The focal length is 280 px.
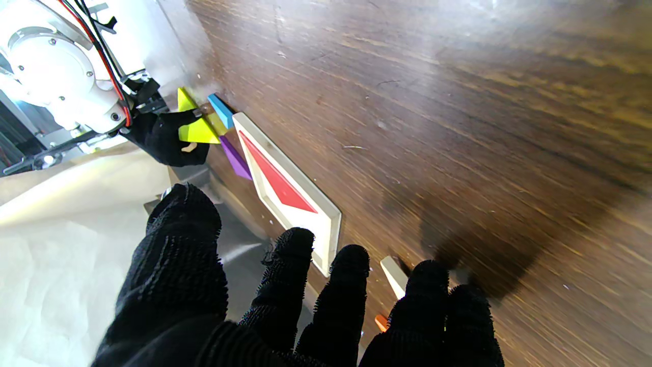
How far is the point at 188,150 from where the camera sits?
1.648 feet

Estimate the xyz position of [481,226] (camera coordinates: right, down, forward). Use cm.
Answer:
(7.2, 1.4, 12.3)

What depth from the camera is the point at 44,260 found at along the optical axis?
658 millimetres

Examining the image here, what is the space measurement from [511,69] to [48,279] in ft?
2.96

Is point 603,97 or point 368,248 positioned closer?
point 603,97

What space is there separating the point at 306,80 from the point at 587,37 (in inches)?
5.28

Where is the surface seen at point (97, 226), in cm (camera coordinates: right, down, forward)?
(-58.4, 8.3, 72.5)

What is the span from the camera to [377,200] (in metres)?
0.18

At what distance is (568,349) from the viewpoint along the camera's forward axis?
120 mm

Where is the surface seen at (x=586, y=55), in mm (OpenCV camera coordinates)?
(66, -34, 67)

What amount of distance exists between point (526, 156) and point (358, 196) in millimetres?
115

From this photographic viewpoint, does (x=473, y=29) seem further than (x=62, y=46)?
No

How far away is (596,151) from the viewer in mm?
76

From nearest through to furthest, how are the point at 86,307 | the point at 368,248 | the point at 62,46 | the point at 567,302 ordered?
the point at 567,302, the point at 368,248, the point at 62,46, the point at 86,307

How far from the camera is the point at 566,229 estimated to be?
0.09m

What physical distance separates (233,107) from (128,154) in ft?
2.51

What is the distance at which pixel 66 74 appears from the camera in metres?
0.34

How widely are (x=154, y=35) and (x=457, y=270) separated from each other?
564 millimetres

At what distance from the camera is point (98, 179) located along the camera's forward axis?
0.83 meters

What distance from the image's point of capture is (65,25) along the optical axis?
0.33 metres

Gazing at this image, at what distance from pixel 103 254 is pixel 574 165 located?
2.808ft

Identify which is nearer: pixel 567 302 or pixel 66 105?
pixel 567 302

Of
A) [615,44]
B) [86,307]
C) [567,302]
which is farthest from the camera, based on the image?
[86,307]
